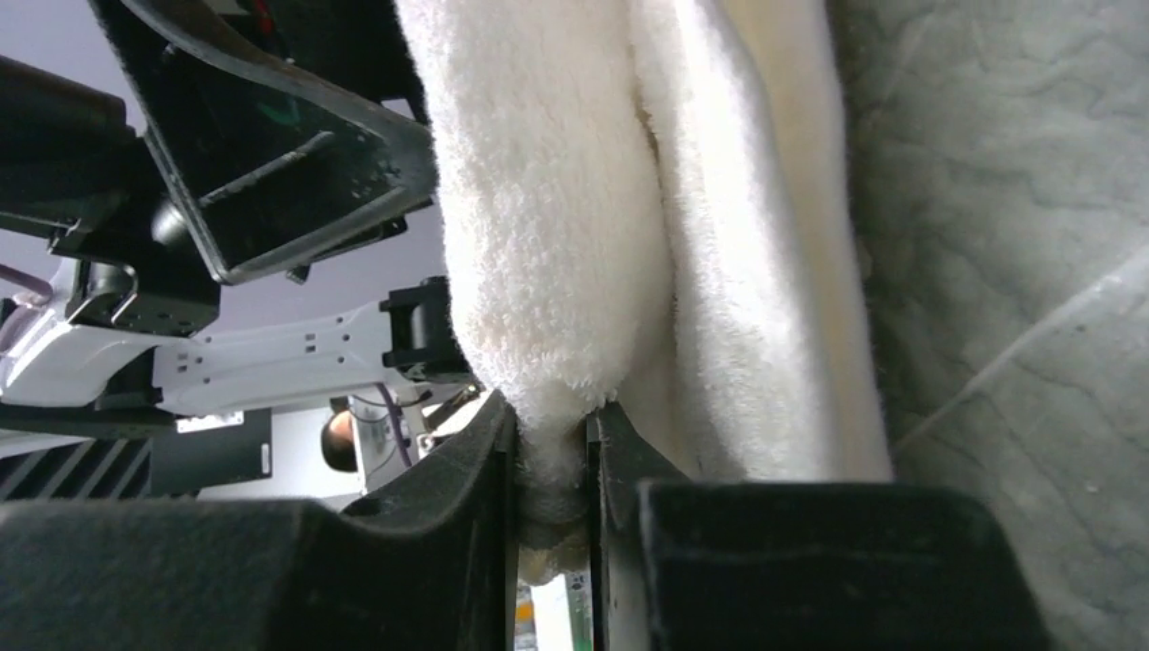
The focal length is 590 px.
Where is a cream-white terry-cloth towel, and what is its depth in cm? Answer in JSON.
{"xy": [636, 115], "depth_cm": 9.9}
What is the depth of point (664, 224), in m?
0.105
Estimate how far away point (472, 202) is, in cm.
10.2
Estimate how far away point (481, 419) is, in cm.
11.3
